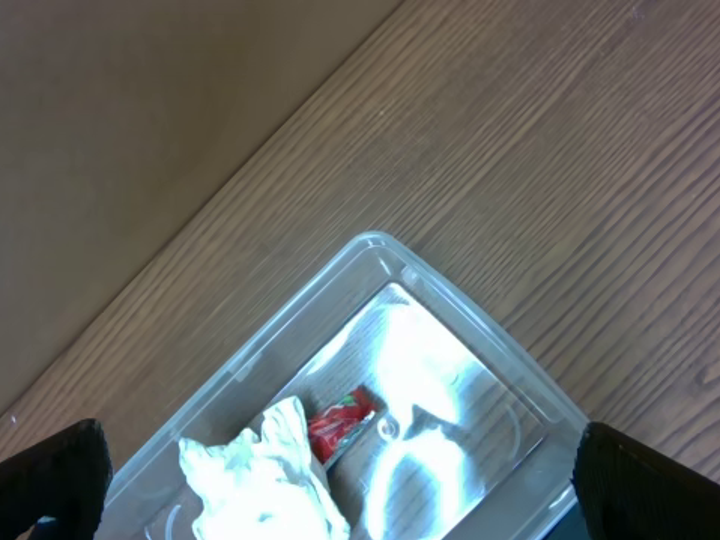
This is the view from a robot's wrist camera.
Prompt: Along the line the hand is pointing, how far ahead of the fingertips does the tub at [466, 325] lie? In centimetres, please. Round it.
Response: 24 cm

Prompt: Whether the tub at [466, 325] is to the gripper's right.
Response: Yes

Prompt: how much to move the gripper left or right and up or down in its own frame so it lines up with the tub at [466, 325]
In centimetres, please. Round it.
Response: Right by 9 cm and down by 12 cm

